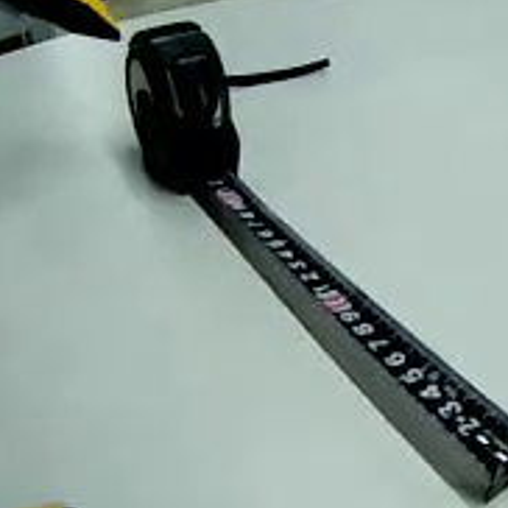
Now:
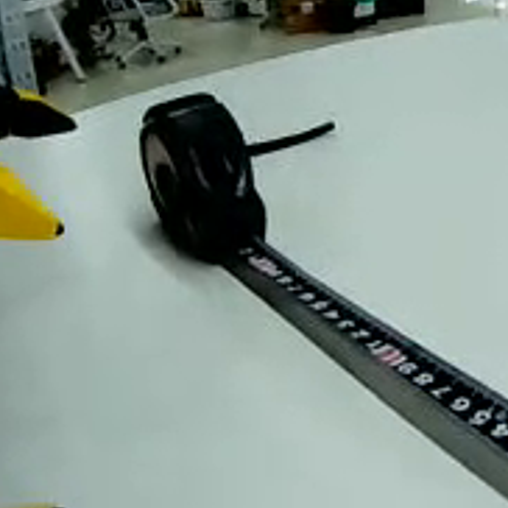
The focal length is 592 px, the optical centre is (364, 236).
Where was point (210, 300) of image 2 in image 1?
[175, 229]
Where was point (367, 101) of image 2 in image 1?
[372, 41]
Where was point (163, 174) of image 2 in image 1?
[142, 99]
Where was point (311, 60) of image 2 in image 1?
out of view
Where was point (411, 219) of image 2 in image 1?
[390, 165]
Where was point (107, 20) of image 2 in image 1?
out of view
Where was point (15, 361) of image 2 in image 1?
out of view
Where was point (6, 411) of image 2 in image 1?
out of view
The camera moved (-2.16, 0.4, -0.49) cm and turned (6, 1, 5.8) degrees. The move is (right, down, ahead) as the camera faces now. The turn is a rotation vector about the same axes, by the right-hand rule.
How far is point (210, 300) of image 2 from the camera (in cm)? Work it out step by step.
In image 1: (175, 229)
Lens distortion: too large to triangulate
Estimated depth ≈ 29.5 cm
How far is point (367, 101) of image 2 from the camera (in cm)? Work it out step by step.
In image 1: (372, 41)
Lens distortion: too large to triangulate
Estimated depth ≈ 56.8 cm
